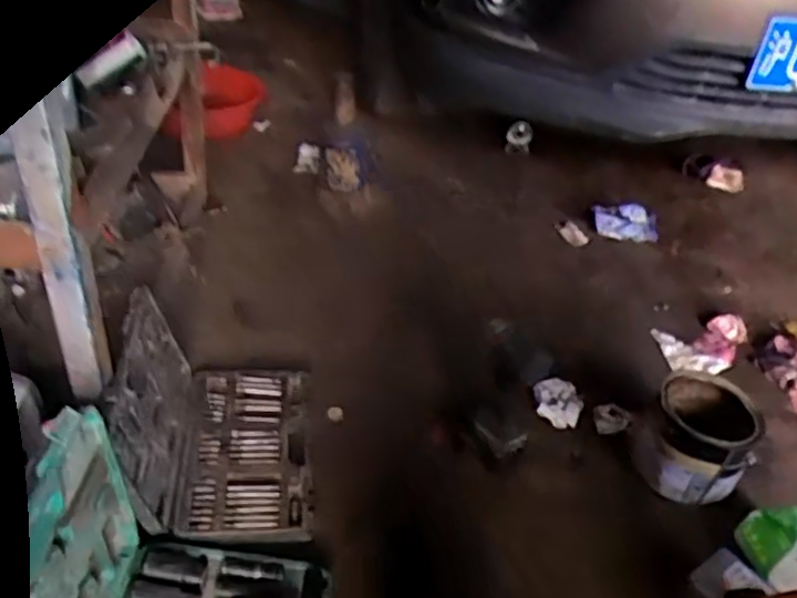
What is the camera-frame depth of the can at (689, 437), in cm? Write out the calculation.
Edge pixels: (733, 383), (661, 496)
Physical size across the line of sight ~ 21.1 cm
Size in pixels = sqrt((733 - 661)**2 + (496 - 383)**2) = 134 px
Focal length ~ 750 px
Distance = focal length * physical size / size in pixels = 750 * 21.1 / 134 = 118.1 cm
